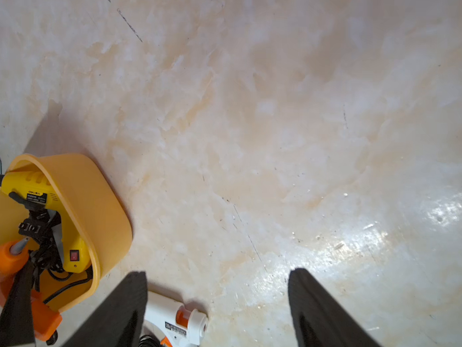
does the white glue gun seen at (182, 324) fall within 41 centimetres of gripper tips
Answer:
Yes.
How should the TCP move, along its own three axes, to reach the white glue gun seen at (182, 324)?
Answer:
3.8 centimetres left, then 19.0 centimetres down, then 9.3 centimetres forward.
